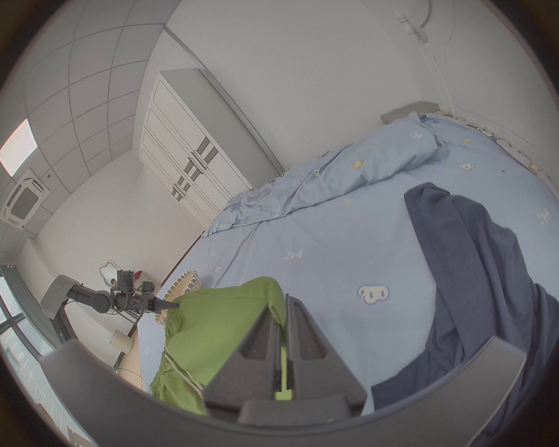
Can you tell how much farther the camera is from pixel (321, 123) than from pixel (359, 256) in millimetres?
917
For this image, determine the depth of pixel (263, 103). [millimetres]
1248
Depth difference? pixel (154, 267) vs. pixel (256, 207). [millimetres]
1598
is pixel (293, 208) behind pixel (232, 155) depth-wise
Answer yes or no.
no
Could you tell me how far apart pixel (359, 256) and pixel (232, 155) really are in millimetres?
1350
